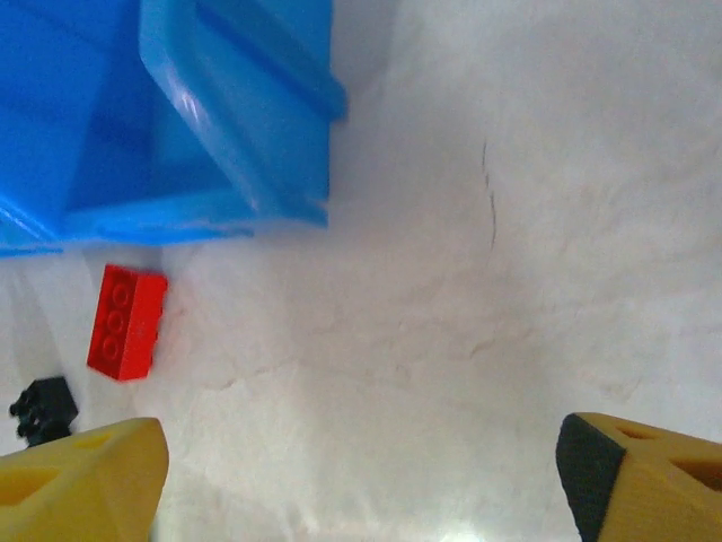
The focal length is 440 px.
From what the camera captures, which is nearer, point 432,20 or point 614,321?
point 614,321

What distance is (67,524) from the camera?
63 mm

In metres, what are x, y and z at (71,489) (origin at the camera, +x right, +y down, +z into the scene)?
(-0.042, 0.032, 0.064)

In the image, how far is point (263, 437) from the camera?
0.766 feet

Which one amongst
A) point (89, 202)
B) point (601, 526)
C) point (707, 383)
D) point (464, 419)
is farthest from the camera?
point (89, 202)

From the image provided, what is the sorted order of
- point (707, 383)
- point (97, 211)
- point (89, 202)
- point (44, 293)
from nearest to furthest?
1. point (707, 383)
2. point (97, 211)
3. point (89, 202)
4. point (44, 293)

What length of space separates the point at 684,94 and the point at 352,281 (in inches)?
5.95

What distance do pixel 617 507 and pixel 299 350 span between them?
16.9 centimetres

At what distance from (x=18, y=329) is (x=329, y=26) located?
0.321 meters

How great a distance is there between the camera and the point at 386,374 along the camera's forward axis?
0.674 ft

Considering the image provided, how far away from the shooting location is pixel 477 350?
188mm

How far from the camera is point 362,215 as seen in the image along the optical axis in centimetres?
21.6

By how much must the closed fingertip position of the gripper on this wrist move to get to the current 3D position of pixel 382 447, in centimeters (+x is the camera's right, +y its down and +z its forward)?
(1.1, 4.6, 11.1)

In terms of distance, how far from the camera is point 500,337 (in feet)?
0.605

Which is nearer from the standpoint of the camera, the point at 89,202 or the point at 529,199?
the point at 529,199

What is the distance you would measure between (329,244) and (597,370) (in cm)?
12.9

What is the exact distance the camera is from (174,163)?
272mm

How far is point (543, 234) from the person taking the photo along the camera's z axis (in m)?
0.180

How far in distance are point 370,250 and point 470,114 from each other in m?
0.076

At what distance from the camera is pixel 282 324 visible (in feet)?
0.763

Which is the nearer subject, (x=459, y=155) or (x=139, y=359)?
(x=459, y=155)

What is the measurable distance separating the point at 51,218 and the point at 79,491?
206 millimetres

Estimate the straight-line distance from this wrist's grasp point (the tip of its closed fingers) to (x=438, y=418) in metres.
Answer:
0.111

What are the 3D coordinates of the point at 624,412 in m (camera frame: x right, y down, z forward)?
(0.100, 0.052, 0.163)

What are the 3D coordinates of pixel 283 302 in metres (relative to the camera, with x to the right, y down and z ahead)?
(-0.038, 0.015, 0.233)

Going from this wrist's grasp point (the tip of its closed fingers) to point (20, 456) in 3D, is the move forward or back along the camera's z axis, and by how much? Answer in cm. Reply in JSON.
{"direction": "back", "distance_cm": 2.0}

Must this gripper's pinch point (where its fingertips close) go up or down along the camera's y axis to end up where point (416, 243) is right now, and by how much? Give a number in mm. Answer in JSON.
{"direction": "up", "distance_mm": 48}
